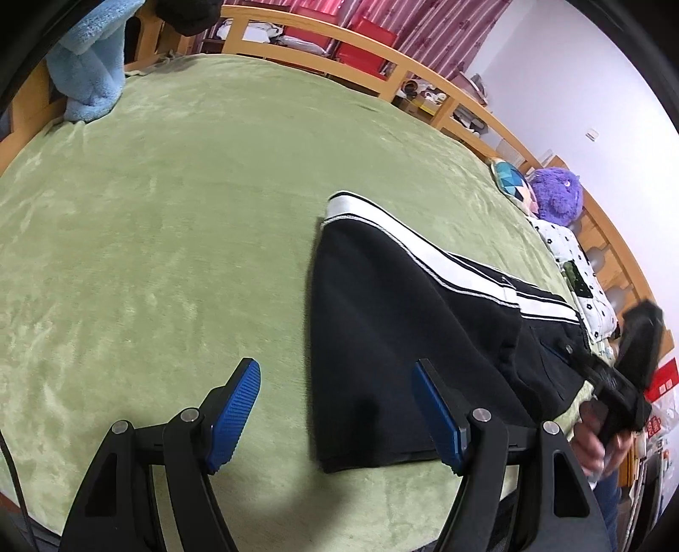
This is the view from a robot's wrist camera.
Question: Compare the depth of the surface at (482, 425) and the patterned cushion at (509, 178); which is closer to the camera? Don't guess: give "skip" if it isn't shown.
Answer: The surface at (482, 425)

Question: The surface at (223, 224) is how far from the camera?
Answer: Roughly 23.2 centimetres

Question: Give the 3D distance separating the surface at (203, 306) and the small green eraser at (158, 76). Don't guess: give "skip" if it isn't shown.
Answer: skip

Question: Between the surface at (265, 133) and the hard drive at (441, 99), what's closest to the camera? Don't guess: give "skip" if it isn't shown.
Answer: skip

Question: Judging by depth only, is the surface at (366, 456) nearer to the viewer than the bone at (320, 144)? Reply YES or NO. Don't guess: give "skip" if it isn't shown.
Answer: skip

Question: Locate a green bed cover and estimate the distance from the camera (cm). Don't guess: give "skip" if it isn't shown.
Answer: (170, 255), 19.1 centimetres

